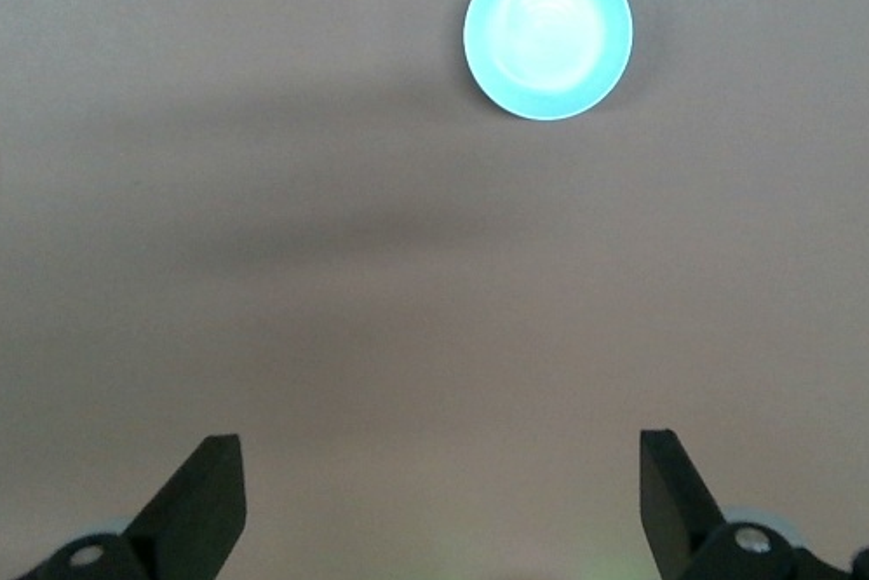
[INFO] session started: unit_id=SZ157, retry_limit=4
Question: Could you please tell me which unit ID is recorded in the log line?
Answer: The unit ID recorded is SZ157.

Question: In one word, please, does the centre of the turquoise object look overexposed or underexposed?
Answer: Overexposed

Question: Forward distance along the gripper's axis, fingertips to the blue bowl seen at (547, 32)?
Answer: 369 millimeters

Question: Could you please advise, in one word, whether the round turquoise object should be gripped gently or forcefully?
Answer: Gently

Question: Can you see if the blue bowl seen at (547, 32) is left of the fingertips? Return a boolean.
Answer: False

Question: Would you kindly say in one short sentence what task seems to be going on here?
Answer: An open gripper may be getting ready to pick up a bowl, though the photo alone doesn't make the task certain.

